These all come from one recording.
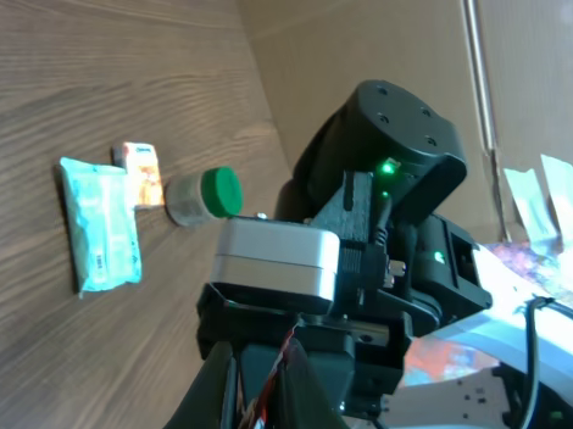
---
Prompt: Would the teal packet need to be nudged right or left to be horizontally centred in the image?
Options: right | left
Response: right

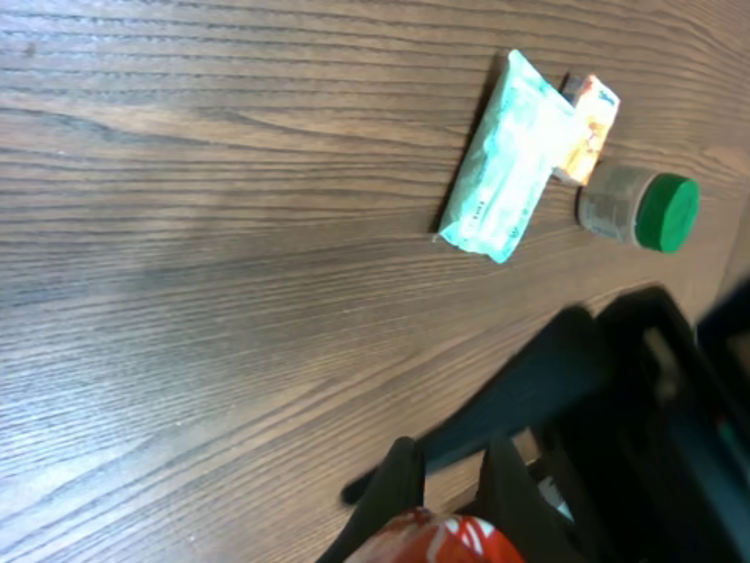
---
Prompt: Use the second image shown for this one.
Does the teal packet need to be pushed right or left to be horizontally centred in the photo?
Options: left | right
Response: left

